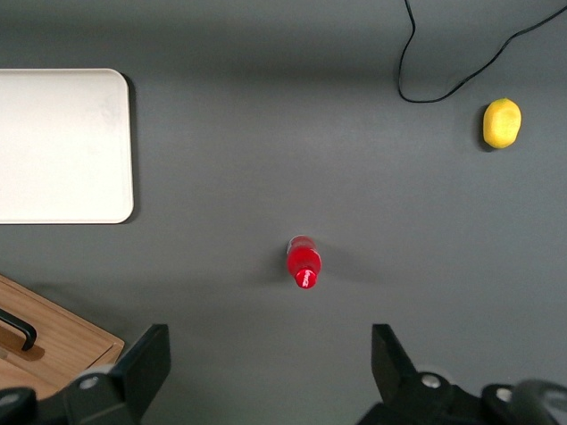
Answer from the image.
How far is the red bottle at column 304, row 262 to the cabinet at column 61, row 351? Measure in centimetres.
~41.5 cm.
Do you think the red bottle at column 304, row 262 or the cabinet at column 61, row 351 is closer to the camera?
The red bottle.
distance from camera to the surface at column 510, row 145? Measure in centimetres.
~60.4 cm.
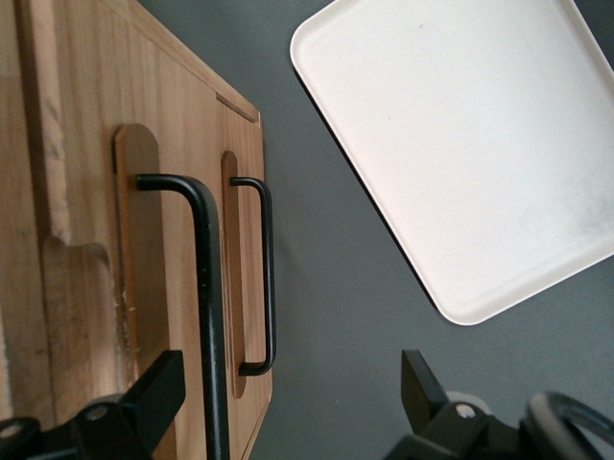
How far is the long black bar handle at column 207, row 307 to the like handle at column 268, row 278? Measure in centimetres.
~14.2 cm.
Do you think the like handle at column 268, row 278 or the long black bar handle at column 207, row 307 is closer to the camera?
The long black bar handle.
distance from camera to the surface at column 357, row 262? Measure in centimetres.
~42.6 cm.
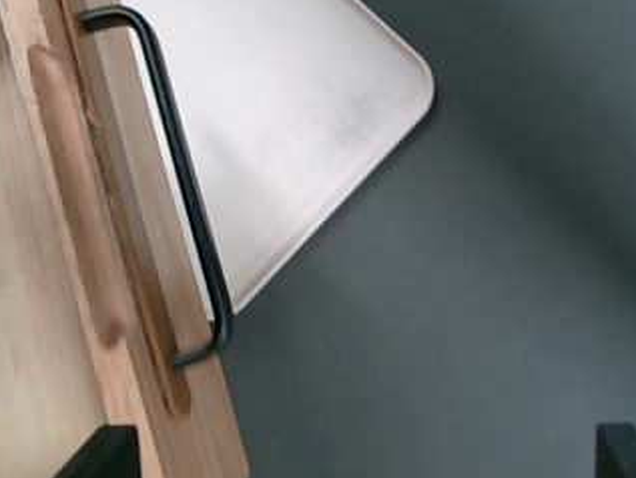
How far is the surface at column 227, row 364 to the surface at column 328, row 147? Measure in centimetres.
~18.5 cm.
Do you think the surface at column 71, row 103 or the surface at column 293, row 163 is closer to the camera?
The surface at column 71, row 103.
distance from camera to the surface at column 233, row 288? Measure in centimetres.
~61.7 cm.
